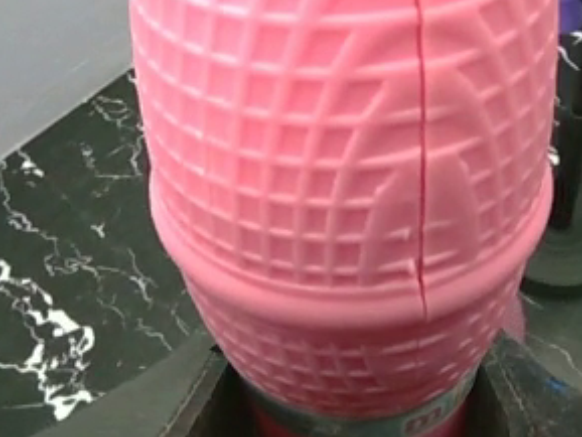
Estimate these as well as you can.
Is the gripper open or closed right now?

Partly open, around the object

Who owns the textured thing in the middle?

I can't tell from the photo who owns it.

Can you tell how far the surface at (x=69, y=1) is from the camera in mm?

691 mm

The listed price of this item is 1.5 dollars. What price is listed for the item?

1.5 dollars

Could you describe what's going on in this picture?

A pink object with a raised, waffle-like grid pattern fills the middle of the view, tapering towards the bottom. Behind it is a dark surface with white marble-like veins, with a pale grey area at the upper left. Dark gripper parts show near the bottom edge.

